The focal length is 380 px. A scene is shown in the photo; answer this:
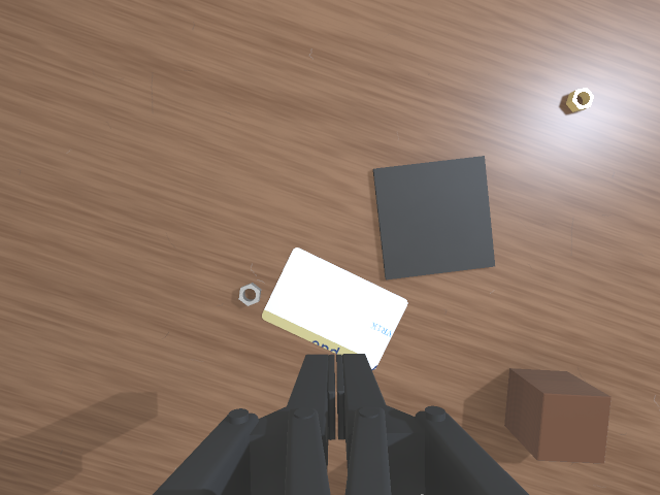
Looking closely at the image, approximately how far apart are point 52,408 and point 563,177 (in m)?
0.379

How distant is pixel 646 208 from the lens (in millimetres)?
260

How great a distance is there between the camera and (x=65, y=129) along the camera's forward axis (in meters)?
0.246

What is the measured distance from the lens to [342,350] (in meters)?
0.258

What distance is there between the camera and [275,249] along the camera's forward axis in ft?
0.833

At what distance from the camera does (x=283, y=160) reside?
251mm

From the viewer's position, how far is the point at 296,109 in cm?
25.0

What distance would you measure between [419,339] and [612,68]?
22.4 centimetres

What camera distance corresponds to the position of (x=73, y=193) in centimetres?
24.8

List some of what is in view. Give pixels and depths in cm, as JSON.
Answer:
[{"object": "block", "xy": [557, 416], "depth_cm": 22.3}, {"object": "nut", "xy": [244, 298], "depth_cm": 25.0}, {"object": "card", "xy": [333, 307], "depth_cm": 25.6}, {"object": "tile", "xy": [434, 218], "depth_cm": 25.2}]

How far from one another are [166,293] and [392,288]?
0.498 ft

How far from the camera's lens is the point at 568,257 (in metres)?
0.260

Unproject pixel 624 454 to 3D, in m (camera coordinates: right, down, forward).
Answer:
(0.208, 0.146, 0.268)

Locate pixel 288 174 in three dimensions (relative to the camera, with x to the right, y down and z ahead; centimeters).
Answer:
(-2.8, -4.8, 25.2)

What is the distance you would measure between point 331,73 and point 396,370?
20.4 centimetres
